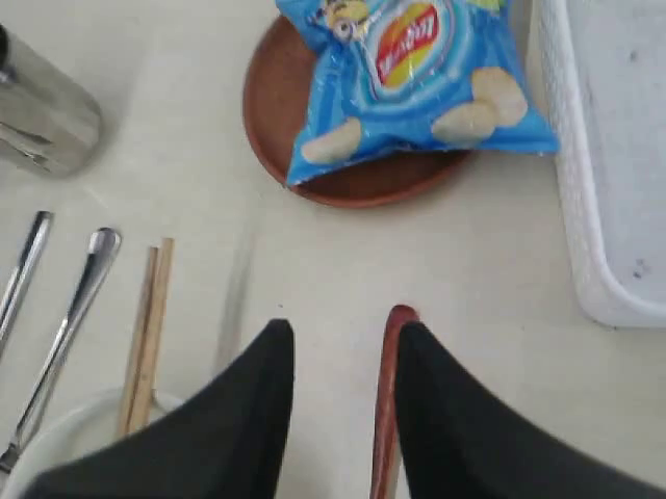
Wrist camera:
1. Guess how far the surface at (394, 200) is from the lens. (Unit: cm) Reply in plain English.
Along the camera's viewing axis, the surface at (394, 200) is 28.5 cm out.
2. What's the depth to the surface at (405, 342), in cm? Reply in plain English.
The camera is separated from the surface at (405, 342) by 10.7 cm.
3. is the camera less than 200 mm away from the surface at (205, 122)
no
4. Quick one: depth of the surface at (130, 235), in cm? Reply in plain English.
The distance between the lens and the surface at (130, 235) is 32.5 cm.
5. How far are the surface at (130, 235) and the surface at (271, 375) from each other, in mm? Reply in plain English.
The actual distance between the surface at (130, 235) and the surface at (271, 375) is close to 262 mm.
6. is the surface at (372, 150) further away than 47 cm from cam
no
